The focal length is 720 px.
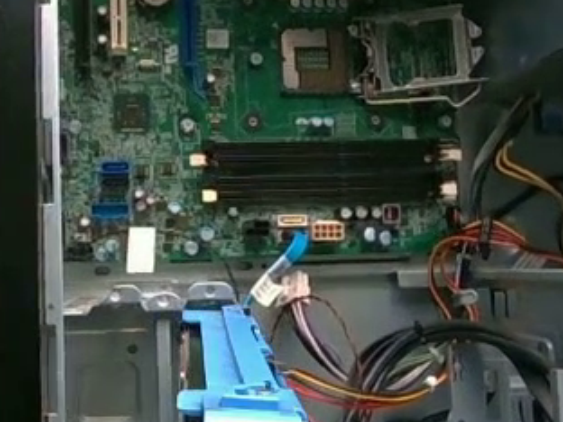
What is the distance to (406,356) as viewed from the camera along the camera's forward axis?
404 mm

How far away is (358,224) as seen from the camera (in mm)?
430

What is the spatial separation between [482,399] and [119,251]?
21.3cm

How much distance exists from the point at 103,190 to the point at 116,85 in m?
0.062

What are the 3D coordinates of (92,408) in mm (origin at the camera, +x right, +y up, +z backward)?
(-110, -116, -408)

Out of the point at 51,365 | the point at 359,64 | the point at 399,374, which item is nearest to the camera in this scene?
the point at 51,365

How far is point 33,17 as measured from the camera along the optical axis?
25.1 centimetres

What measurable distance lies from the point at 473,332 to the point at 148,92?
0.726ft

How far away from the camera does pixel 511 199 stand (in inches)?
18.10

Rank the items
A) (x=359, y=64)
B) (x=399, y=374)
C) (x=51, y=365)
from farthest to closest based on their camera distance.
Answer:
(x=359, y=64) > (x=399, y=374) > (x=51, y=365)

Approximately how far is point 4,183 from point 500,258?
0.906 feet

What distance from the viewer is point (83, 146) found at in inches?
15.86

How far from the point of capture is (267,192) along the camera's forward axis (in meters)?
0.417

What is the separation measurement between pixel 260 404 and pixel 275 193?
28.9cm

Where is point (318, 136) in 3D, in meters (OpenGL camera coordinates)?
(0.021, 0.045, -0.430)

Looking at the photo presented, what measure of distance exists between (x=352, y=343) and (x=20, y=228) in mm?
246

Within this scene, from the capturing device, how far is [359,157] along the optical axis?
429 millimetres

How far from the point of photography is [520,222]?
0.458 m

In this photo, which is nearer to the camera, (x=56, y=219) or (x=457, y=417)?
(x=56, y=219)

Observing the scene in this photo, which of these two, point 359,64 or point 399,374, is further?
point 359,64

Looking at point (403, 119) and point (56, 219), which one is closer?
point (56, 219)

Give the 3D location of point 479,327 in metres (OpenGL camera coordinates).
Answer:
(0.099, -0.059, -0.377)

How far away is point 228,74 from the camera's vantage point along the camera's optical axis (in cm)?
42.3
